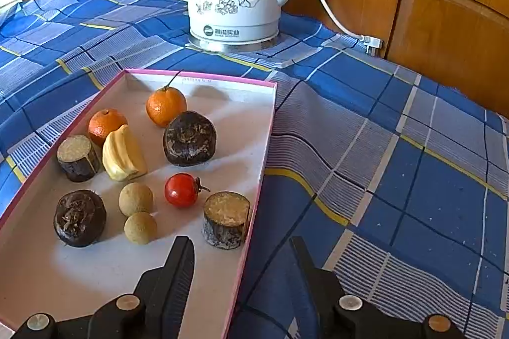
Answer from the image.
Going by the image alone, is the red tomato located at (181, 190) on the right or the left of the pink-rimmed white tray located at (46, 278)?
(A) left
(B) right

B

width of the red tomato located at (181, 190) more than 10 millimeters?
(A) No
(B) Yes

B

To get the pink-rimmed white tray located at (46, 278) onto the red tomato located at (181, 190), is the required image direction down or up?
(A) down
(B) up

B

